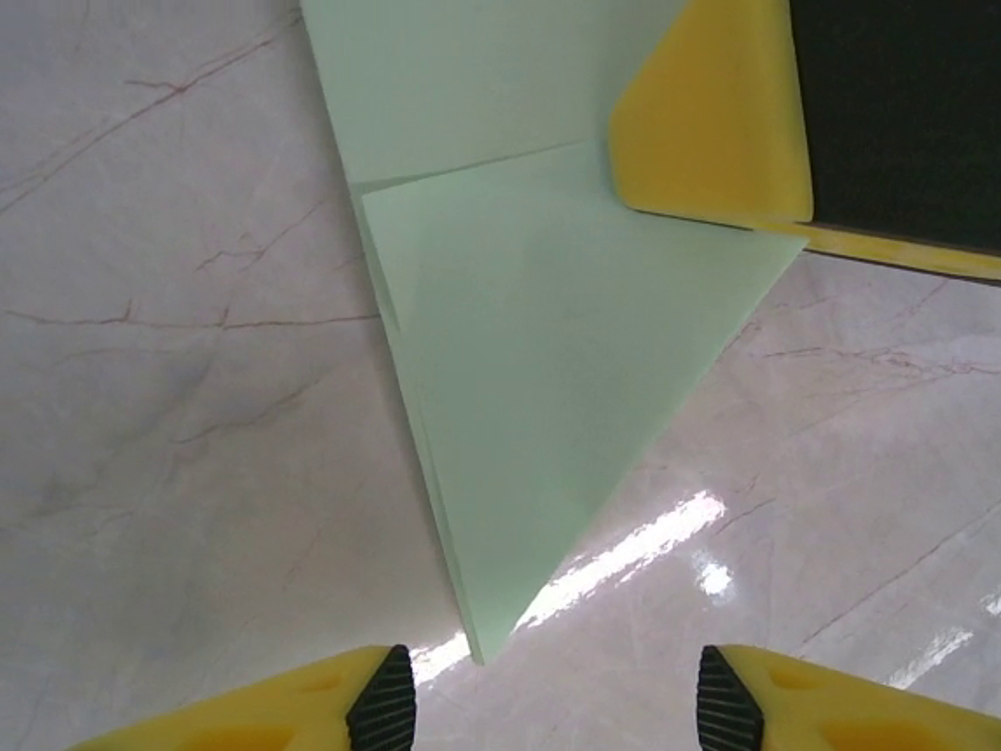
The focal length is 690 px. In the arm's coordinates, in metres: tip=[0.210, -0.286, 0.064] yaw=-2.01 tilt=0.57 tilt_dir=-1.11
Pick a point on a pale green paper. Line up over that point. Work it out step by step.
Pale green paper: pixel (556, 318)
Where the gripper would land: (465, 594)
Offset right in the picture ≈ 0.018 m
Offset up in the picture ≈ 0.055 m
Picture right, in the arm's axes = (cos(yaw), sin(yaw)) = (cos(-2.01), sin(-2.01)) = (-0.425, -0.905)
Picture up, in the arm's axes = (-sin(yaw), cos(yaw)) = (0.905, -0.425)
Move = offset right × picture right + offset up × picture up = 0.018 × (-0.425, -0.905) + 0.055 × (0.905, -0.425) = (0.042, -0.040) m
Target = tip + move = (0.210, -0.286) + (0.042, -0.040) = (0.252, -0.326) m
Distance to move = √(0.042² + (-0.040)²) = 0.058 m
Lined up before moving (within 0.02 m)? 0.058 ≥ 0.02, so no
